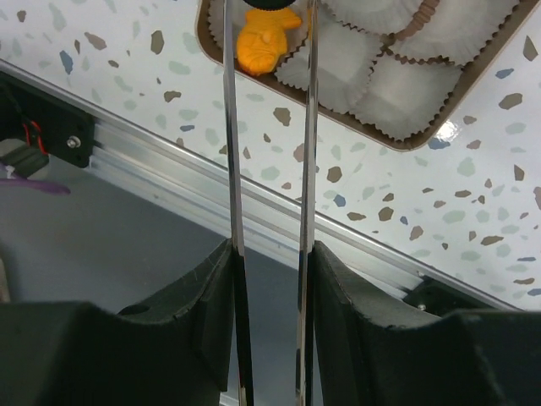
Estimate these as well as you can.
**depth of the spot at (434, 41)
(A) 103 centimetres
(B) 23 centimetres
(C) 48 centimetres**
B

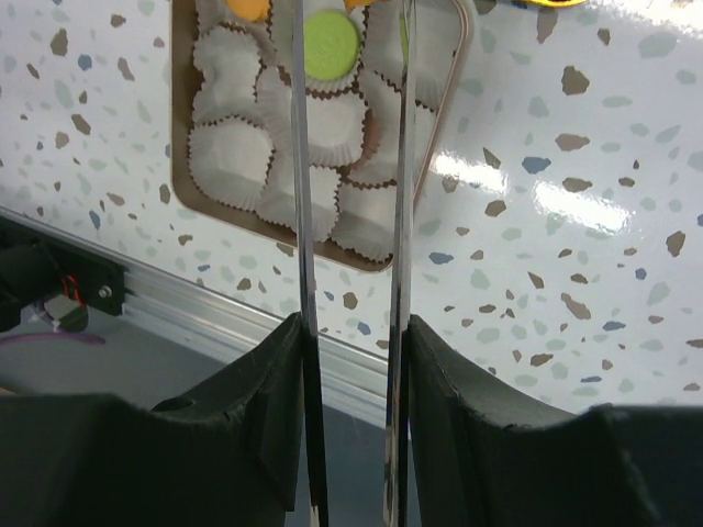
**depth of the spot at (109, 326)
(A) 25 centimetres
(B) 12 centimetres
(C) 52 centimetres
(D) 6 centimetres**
C

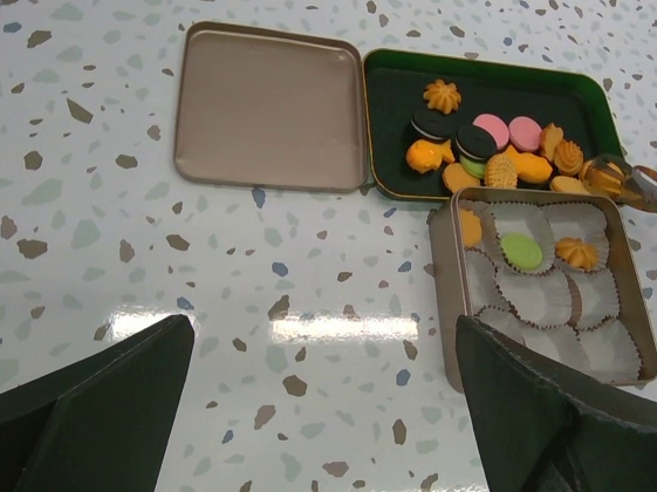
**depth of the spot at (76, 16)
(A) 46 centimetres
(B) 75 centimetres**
A

